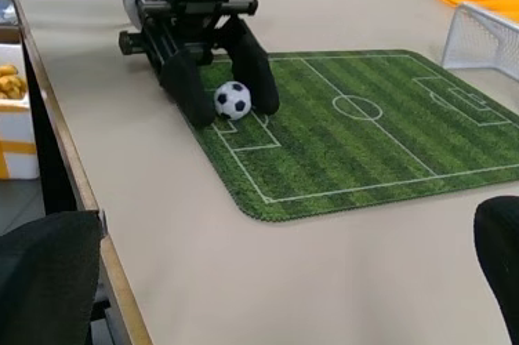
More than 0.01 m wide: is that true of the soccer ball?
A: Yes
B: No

A

